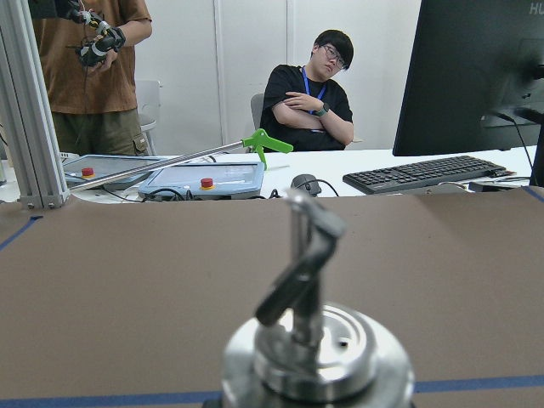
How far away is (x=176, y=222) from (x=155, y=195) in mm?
379

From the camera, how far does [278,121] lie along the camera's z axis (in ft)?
6.429

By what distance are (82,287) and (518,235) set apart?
551 mm

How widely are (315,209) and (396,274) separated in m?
0.295

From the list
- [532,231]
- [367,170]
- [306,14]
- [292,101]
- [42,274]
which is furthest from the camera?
[306,14]

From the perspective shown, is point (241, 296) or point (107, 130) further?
point (107, 130)

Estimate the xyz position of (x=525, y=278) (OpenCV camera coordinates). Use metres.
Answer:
(0.280, 0.084, 0.434)

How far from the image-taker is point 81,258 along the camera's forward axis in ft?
1.606

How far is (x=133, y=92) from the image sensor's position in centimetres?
168.6

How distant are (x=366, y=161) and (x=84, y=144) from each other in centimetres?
112.2

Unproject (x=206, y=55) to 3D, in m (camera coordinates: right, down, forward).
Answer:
(-0.399, -0.888, 2.375)

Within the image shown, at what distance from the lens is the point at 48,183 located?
0.612 meters

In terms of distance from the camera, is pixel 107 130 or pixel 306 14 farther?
pixel 306 14

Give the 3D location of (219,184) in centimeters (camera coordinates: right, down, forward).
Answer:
(-13.2, -4.6, 96.9)

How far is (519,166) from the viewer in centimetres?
113.7

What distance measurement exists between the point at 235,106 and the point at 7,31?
199.7cm

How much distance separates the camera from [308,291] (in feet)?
0.587

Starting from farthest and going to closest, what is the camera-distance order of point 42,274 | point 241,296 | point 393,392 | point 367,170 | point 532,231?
1. point 367,170
2. point 532,231
3. point 42,274
4. point 241,296
5. point 393,392

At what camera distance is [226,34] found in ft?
7.655

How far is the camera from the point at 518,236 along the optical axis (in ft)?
1.728

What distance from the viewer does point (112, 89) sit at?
1559 millimetres

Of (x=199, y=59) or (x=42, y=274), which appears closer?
(x=42, y=274)

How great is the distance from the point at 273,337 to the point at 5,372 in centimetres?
26.1
